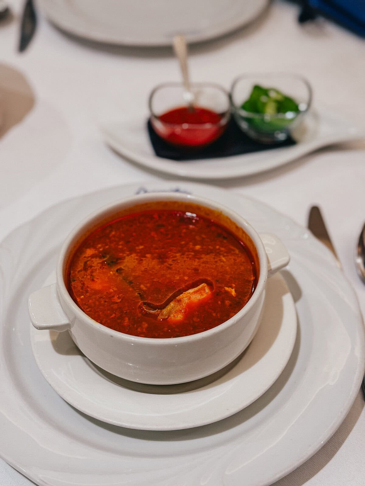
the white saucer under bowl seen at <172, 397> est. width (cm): 13.7
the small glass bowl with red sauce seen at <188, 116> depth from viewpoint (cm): 61.2
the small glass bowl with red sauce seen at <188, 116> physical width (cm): 7.1
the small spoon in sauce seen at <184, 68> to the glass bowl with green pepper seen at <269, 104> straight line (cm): 9.0
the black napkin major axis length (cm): 12.0
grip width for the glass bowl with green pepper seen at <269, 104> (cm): 7.0
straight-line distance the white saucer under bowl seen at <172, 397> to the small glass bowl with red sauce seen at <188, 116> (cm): 29.8
